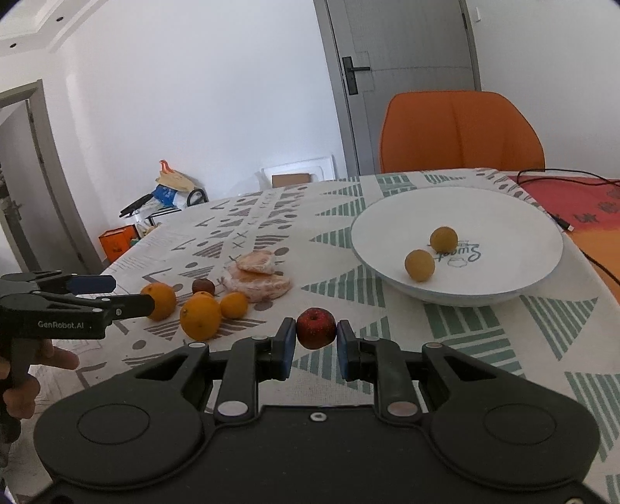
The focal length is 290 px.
Question: The small yellow fruit seen at x=418, y=263: how wide?
Answer: 24 millimetres.

Question: Depth-wise, which is further back, the dark brown fruit seen at x=201, y=284 or the small yellow fruit seen at x=418, y=263?
Answer: The dark brown fruit.

Question: Q: distance between the red fruit seen at x=315, y=324 and the dark brown fruit seen at x=201, y=284?
Answer: 194 millimetres.

